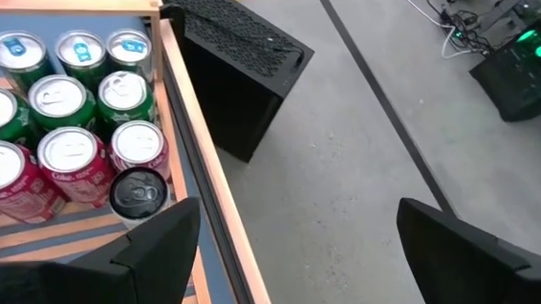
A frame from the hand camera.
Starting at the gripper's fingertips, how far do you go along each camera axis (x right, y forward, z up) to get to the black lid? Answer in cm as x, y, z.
(-14.1, 19.3, -0.9)
